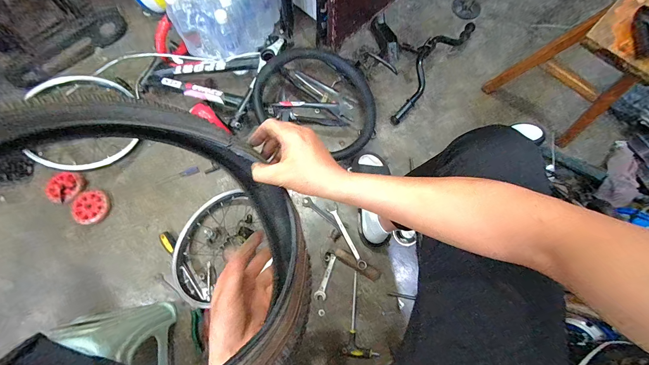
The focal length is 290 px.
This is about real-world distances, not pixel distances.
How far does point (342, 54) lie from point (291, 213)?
0.814m

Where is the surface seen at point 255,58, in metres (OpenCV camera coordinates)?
(-0.213, -0.381, 0.881)

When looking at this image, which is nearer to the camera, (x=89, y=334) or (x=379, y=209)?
(x=379, y=209)

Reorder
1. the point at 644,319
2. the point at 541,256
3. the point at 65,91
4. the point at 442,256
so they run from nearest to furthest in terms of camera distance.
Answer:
1. the point at 644,319
2. the point at 541,256
3. the point at 442,256
4. the point at 65,91

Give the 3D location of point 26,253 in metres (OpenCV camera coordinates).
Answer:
(-0.849, 0.201, 0.815)

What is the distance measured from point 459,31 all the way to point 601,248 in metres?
1.041

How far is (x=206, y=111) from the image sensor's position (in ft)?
2.666

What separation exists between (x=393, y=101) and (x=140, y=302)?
973 mm

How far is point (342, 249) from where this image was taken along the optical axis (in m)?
0.801

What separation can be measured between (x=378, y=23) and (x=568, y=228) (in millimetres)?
996

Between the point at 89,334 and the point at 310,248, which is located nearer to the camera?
the point at 89,334

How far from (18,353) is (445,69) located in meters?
1.275

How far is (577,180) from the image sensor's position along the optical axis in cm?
90.4

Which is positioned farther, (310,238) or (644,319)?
(310,238)

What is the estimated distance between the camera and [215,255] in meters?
0.720

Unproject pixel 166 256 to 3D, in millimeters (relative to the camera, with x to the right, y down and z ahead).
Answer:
(-451, 211, 820)

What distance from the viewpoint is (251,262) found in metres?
0.435

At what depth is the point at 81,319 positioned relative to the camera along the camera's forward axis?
0.743 meters

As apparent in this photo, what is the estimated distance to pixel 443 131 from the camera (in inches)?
37.02

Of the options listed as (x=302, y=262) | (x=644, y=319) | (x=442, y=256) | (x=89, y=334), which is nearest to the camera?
(x=644, y=319)

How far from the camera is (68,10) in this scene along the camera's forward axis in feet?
3.350

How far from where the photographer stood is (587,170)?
2.900 feet

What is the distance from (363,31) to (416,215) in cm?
91.4
